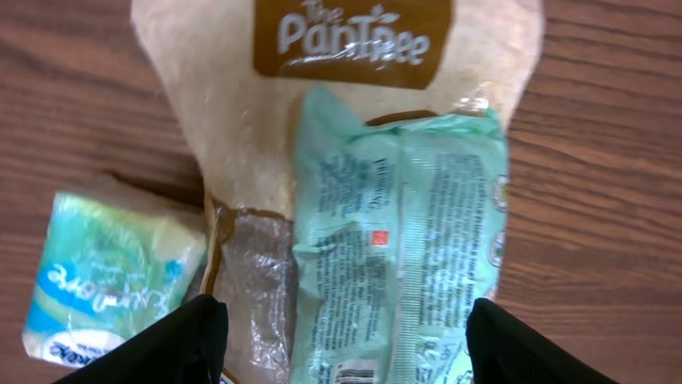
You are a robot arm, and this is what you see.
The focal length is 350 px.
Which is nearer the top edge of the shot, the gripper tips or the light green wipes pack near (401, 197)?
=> The light green wipes pack near (401, 197)
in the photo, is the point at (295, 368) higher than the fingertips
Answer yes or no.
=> No
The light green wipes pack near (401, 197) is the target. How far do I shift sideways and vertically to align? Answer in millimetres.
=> Right 20 mm and up 21 mm
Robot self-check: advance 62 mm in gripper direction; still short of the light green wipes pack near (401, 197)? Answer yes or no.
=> No
